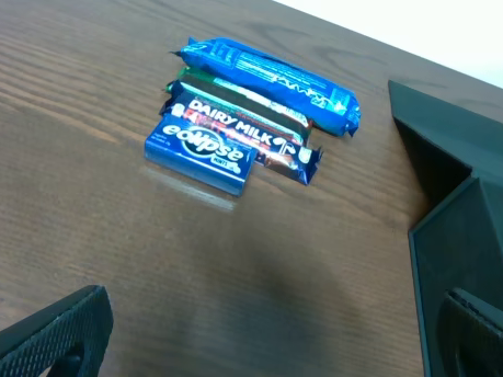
The axial distance from the jaws to the blue wrapper near 189,148 is seven inches.
With the gripper as reference, the blue wrapper near 189,148 sits to the left.
The axial distance from the jaws to the shiny blue foil packet near 296,88 is ten inches.
